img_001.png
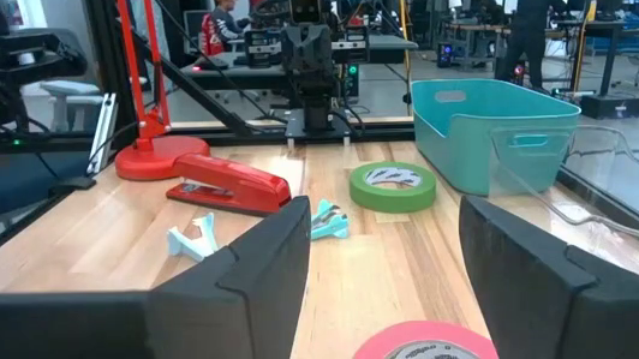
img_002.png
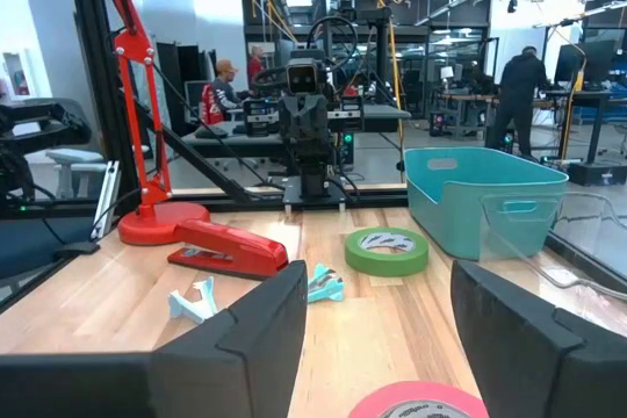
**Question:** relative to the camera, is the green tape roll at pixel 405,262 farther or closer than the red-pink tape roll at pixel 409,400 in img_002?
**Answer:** farther

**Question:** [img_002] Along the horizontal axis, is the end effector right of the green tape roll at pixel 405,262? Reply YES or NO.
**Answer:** NO

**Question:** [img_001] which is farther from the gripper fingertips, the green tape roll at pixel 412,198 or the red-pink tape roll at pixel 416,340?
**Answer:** the green tape roll

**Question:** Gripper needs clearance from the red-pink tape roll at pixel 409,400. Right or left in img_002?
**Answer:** left

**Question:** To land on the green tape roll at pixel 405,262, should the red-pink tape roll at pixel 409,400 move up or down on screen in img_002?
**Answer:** up

